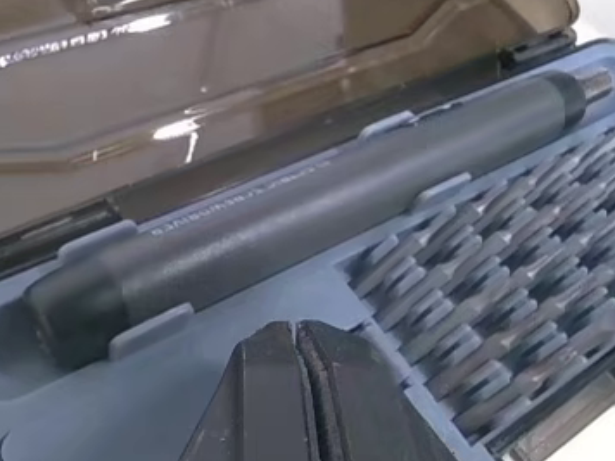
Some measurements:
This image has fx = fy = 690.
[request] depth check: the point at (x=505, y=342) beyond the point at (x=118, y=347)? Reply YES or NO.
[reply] YES
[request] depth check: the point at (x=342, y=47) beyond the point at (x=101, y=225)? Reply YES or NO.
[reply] YES
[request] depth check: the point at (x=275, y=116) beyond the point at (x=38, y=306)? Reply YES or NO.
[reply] YES
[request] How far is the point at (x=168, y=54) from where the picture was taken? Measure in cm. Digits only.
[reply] 16.6
